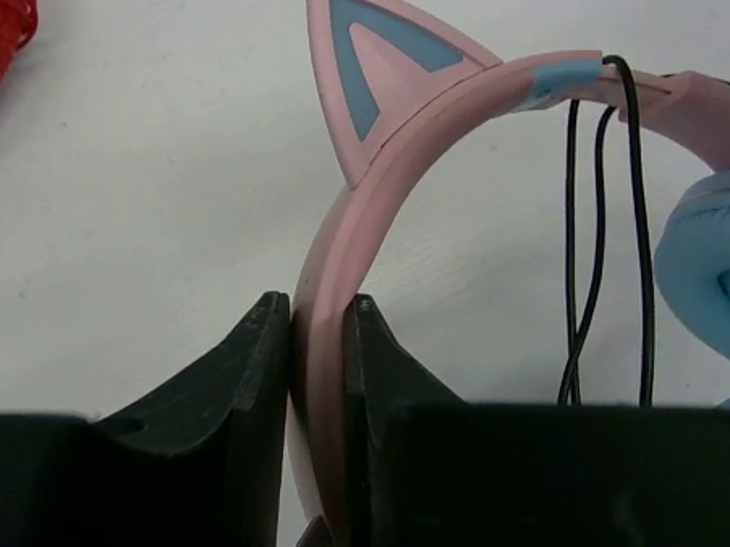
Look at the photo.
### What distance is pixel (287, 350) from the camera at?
Around 132 mm

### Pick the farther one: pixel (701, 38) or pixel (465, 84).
Pixel (701, 38)

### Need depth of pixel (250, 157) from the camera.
Around 324 mm

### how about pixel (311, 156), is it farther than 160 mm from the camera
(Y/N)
Y

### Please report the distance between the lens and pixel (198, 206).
Around 310 mm

